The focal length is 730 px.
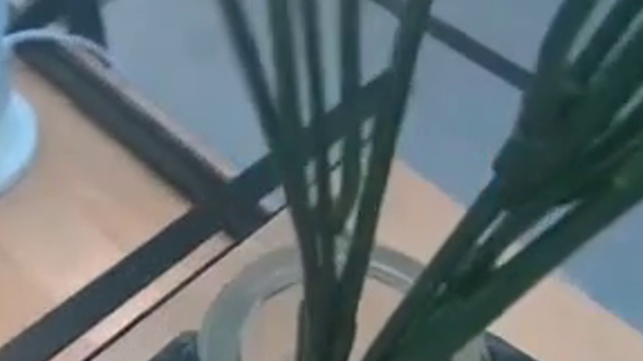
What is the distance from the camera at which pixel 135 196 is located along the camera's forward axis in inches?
16.54

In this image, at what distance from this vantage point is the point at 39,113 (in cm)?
44.9

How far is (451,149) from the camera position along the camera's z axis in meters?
1.736

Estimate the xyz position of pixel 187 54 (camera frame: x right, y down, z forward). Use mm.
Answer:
(-333, -304, 1772)

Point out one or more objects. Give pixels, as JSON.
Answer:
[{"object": "flowers", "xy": [343, 189]}]

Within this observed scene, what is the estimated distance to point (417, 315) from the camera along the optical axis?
0.290 feet

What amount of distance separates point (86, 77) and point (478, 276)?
415mm

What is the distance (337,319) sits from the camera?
0.312 ft

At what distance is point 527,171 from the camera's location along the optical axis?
0.080 meters

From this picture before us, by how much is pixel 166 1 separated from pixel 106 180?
156.8 cm

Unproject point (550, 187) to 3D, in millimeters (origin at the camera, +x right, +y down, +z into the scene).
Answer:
(24, 1, 79)

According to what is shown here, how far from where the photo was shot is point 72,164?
42.9 centimetres

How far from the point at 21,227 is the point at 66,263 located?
3.7cm

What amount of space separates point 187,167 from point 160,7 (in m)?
1.548

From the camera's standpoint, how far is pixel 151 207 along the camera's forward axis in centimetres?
41.7
